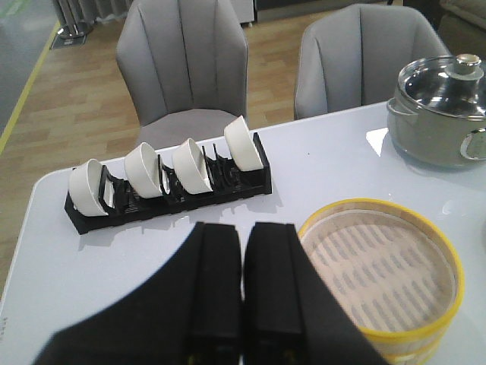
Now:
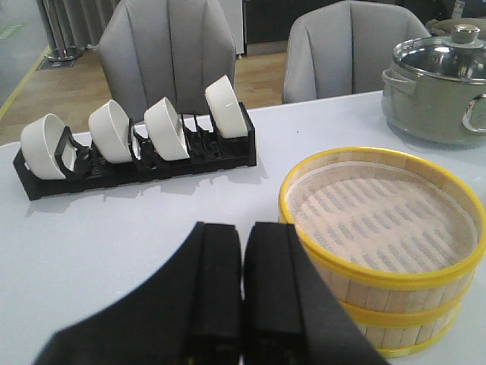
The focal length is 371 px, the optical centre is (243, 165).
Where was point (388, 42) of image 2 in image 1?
[397, 47]
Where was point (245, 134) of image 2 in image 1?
[261, 167]
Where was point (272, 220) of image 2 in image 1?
hidden
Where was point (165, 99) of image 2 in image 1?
[188, 139]
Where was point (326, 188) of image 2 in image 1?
[333, 236]
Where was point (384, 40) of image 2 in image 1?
[393, 44]
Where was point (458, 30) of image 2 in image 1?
[459, 61]
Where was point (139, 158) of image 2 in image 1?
[168, 192]
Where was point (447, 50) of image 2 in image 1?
[449, 77]
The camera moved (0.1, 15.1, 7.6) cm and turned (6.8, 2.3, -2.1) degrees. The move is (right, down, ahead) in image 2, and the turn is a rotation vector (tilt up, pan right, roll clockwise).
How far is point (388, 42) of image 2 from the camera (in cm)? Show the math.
Same point in image 1: (397, 47)
Lens distortion: small
Without the rotation = (397, 47) rotated by (-6.8, -2.3, 2.1) degrees = (379, 100)
Shift in y = 100 - 42 = 58 px
Pixels from centre = 100 - 165 = -65 px
Depth = (focal length × move down - pixels from centre × move ahead) / shift = (371 × 15.1 - (-65) × 7.6) / 58 = (5602.1 - (-494)) / 58 = 6096.1 / 58 = 105.1 cm
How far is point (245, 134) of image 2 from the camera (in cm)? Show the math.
Same point in image 1: (261, 167)
Lens distortion: small
Without the rotation = (261, 167) rotated by (-6.8, -2.3, 2.1) degrees = (245, 212)
Shift in y = 212 - 134 = 78 px
Pixels from centre = 212 - 165 = 47 px
Depth = (focal length × move down - pixels from centre × move ahead) / shift = (371 × 15.1 - 47 × 7.6) / 78 = (5602.1 - 357.2) / 78 = 5244.9 / 78 = 67.2 cm
